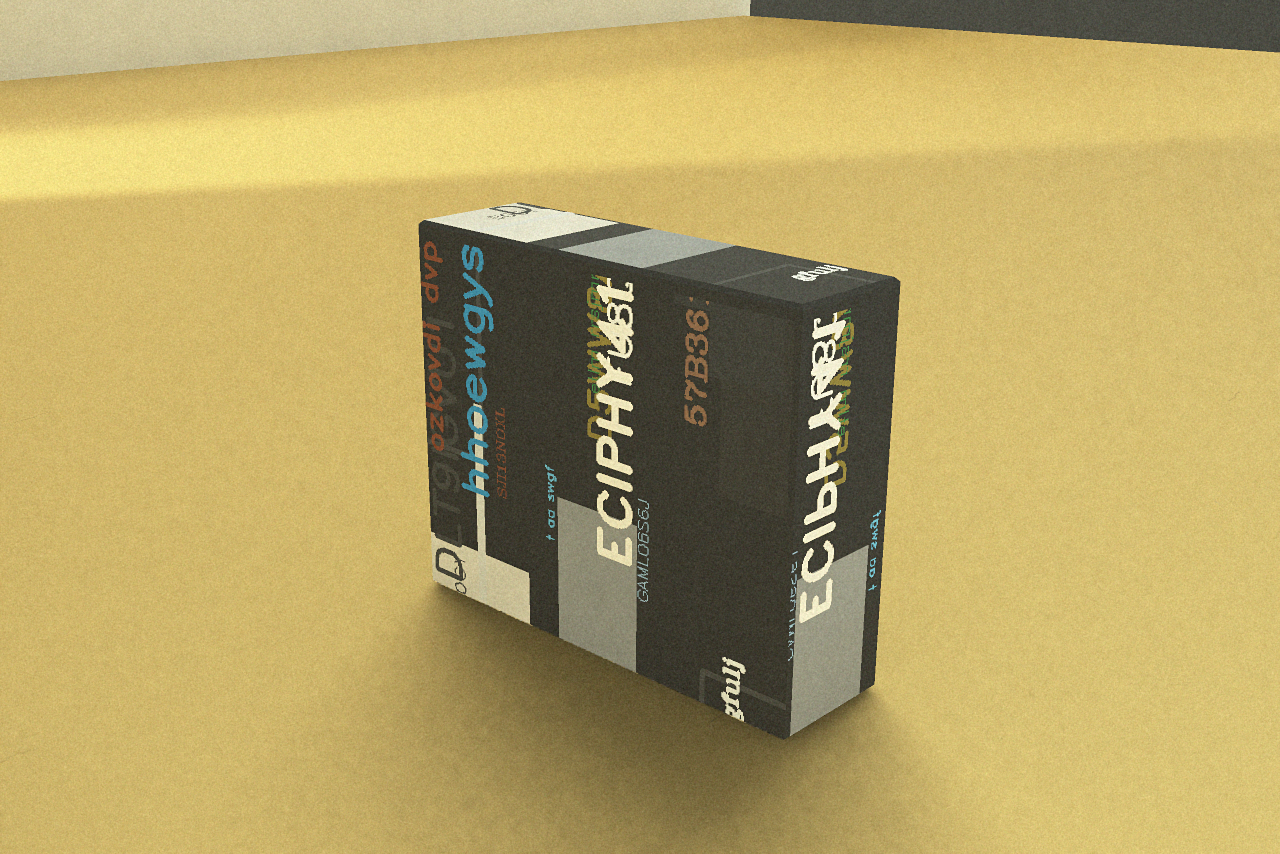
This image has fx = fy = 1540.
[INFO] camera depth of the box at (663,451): 26 cm
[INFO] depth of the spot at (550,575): 29 cm
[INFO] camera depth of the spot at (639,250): 27 cm
